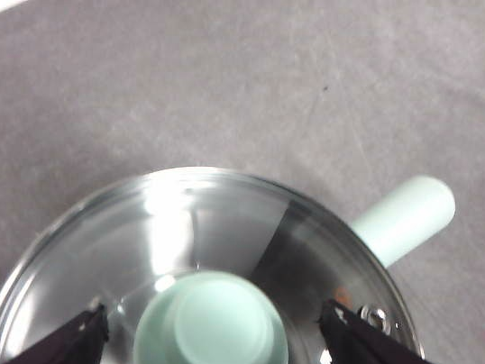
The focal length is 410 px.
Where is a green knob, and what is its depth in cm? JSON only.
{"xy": [210, 346], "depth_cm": 11.0}
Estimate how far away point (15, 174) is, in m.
0.339
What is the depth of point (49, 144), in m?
0.354
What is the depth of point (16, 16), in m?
0.423
